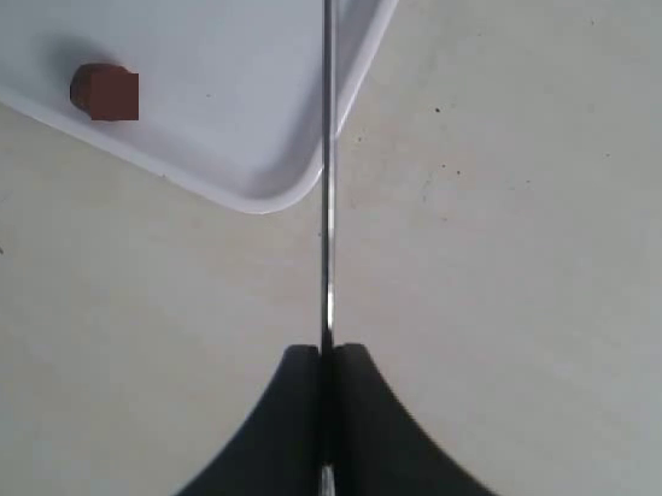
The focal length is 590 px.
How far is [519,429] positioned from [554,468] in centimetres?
2.3

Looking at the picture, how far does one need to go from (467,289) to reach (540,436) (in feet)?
0.24

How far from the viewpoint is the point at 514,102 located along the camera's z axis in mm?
240

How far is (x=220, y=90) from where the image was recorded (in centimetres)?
25.3

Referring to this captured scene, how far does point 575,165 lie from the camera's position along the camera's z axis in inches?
9.54

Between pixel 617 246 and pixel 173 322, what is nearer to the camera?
pixel 617 246

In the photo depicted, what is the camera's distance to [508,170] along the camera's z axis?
0.25 m

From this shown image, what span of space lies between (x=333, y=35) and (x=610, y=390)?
0.622 ft

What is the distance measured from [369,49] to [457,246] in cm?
9.0

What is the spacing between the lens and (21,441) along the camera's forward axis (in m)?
0.30

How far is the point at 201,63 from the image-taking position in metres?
0.25

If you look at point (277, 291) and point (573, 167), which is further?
point (277, 291)

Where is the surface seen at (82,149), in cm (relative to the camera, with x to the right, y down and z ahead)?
(-11.3, -4.5, 26.8)

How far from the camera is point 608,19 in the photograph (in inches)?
9.05

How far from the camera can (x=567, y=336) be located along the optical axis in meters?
0.26

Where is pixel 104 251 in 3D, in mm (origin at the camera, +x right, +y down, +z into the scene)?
(-106, 1, 277)

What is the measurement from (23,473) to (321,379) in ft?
0.90

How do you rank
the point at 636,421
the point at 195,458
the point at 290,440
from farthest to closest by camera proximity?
the point at 195,458 > the point at 636,421 > the point at 290,440

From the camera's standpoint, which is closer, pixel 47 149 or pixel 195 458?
pixel 47 149

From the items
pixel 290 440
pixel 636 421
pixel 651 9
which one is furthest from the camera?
pixel 636 421

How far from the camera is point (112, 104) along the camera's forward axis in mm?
246

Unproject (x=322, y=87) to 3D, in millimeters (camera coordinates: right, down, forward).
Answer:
(-4, -67, 246)

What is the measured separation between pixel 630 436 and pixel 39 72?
0.30 meters
